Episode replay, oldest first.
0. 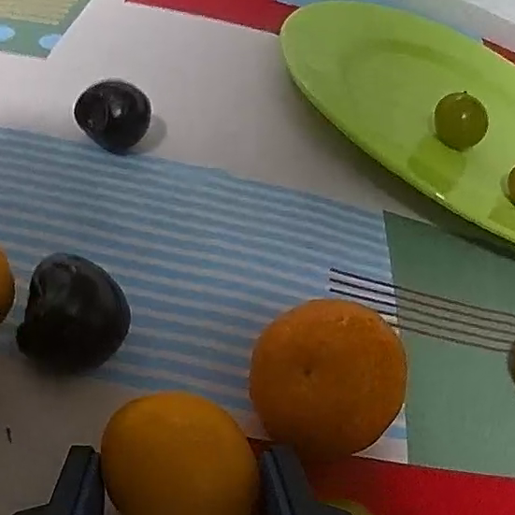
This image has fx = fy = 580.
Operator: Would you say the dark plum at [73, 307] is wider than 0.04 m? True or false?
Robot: False.
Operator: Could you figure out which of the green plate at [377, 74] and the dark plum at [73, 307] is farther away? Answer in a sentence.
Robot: Of the green plate at [377, 74] and the dark plum at [73, 307], the more distant from the viewpoint is the green plate.
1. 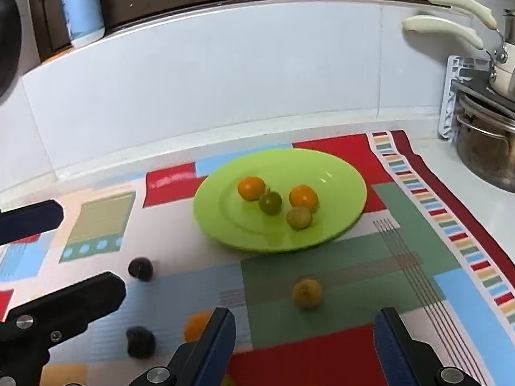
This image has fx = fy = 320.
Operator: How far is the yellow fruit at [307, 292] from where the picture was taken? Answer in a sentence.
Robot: The camera sees the yellow fruit at [307, 292] at a depth of 0.271 m.
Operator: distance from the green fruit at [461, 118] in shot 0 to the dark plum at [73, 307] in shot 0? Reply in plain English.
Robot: Straight-line distance, the green fruit at [461, 118] in shot 0 to the dark plum at [73, 307] in shot 0: 0.212 m.
